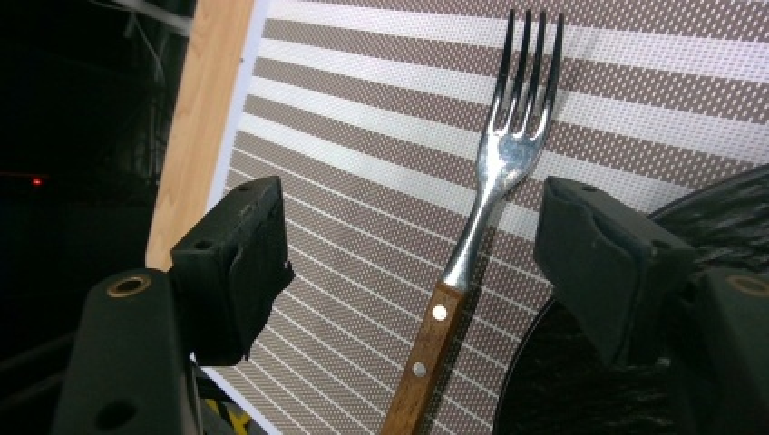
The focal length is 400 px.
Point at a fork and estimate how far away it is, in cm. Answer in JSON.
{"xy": [510, 145], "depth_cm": 15.5}
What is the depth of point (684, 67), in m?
0.126
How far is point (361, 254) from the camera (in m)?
0.196
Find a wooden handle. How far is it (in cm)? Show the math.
Position in the image: (423, 367)
Edge pixels: (410, 357), (439, 368)
Size in pixels = sqrt((439 - 410)^2 + (368 - 357)^2) = 31 px
Real size: about 1.3 cm
Depth = focal length * real size / size in pixels = 400 * 1.3 / 31 = 16.8 cm
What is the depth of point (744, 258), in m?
0.106
